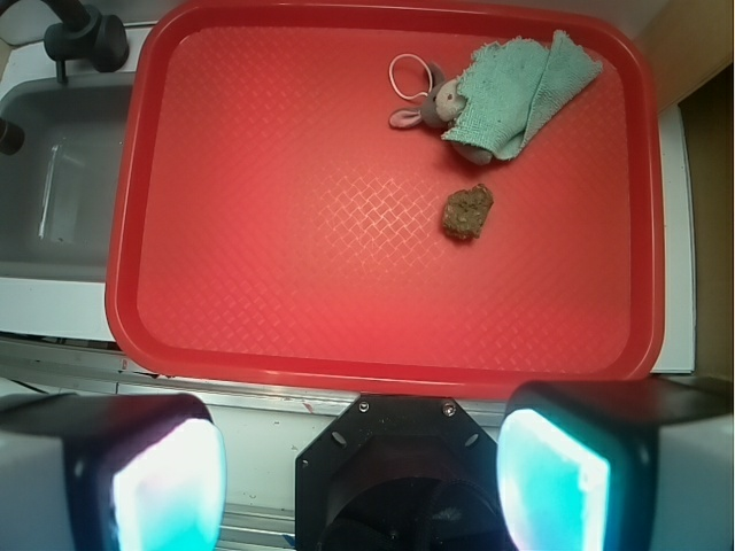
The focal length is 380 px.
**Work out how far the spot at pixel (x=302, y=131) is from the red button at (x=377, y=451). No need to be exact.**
no red button in this image

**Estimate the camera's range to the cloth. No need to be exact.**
26 centimeters

